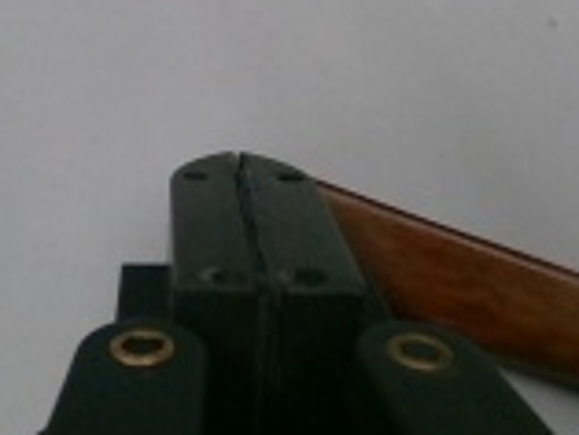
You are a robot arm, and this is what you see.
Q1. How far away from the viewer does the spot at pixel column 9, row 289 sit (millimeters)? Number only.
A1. 117

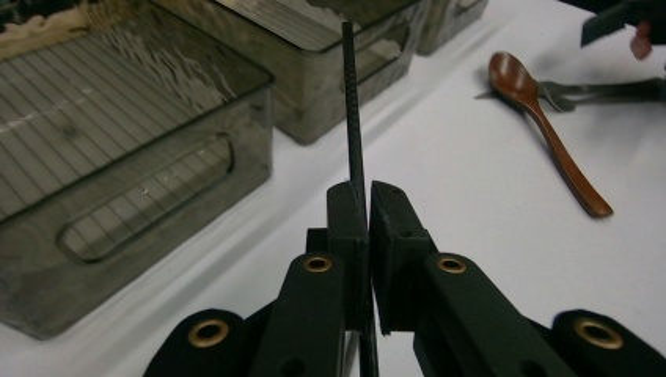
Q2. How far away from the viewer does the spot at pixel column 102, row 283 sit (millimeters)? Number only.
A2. 164

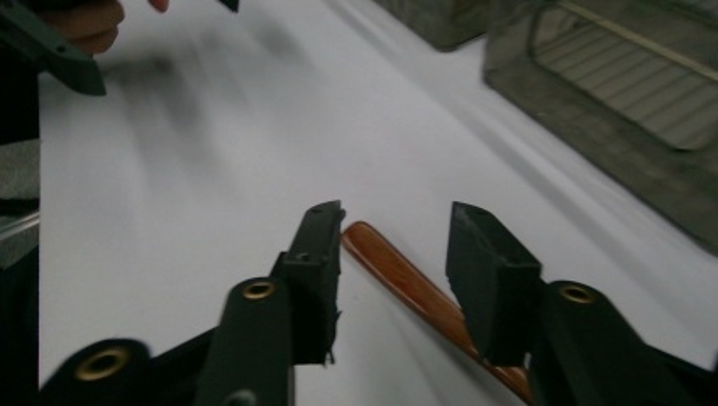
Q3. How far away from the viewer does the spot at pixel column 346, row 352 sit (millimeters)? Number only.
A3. 143

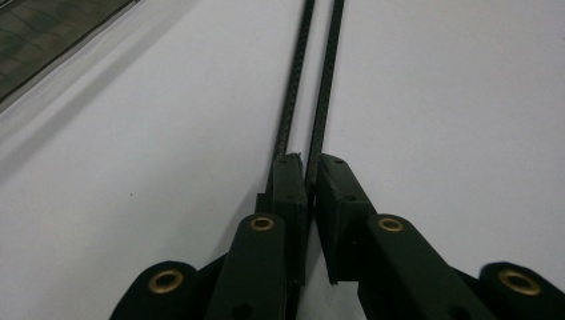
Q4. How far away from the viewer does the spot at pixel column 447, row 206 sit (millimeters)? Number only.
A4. 115

